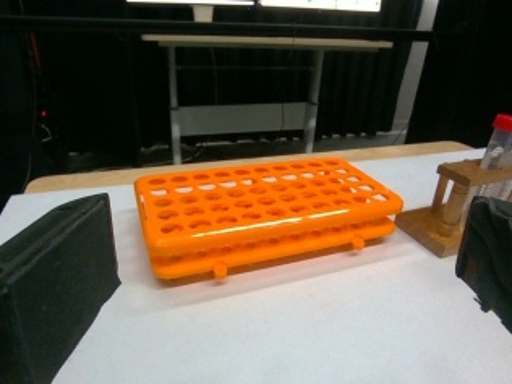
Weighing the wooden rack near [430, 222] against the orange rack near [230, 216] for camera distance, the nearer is the orange rack.
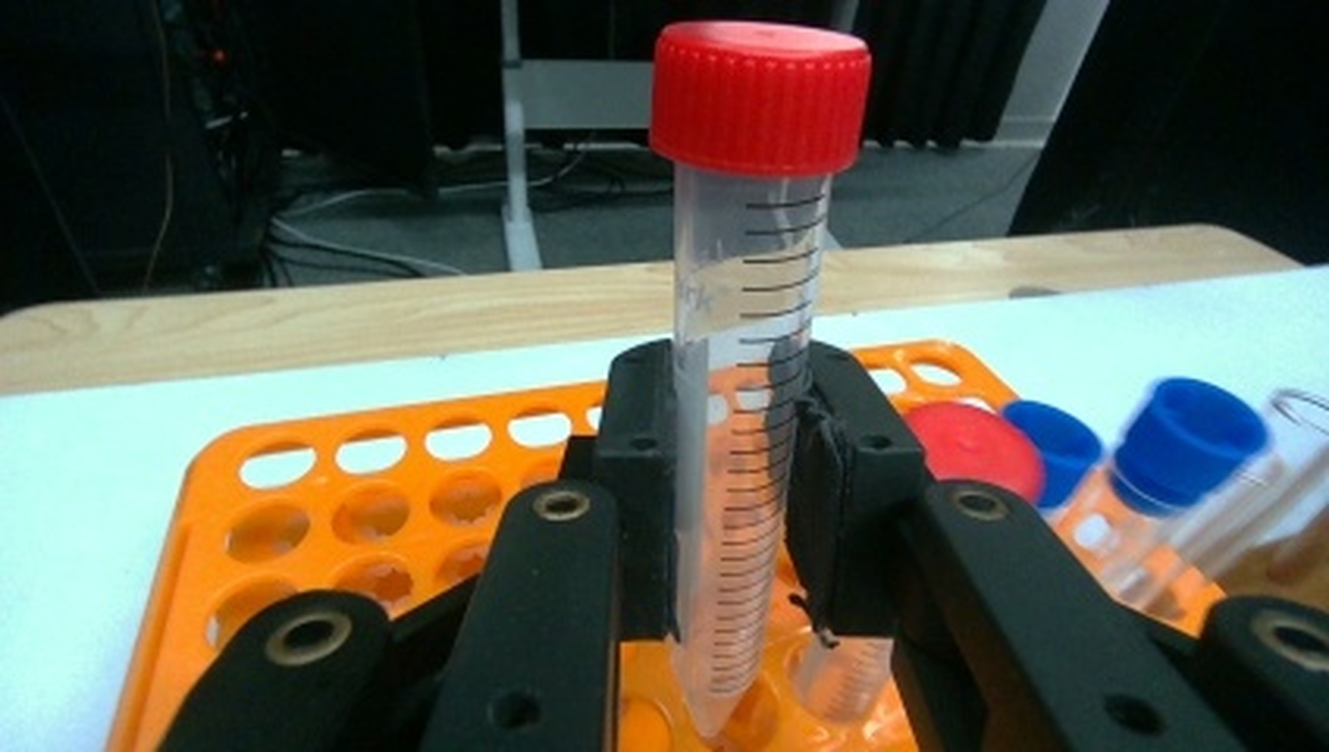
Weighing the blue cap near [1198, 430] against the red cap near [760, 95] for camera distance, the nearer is the red cap.
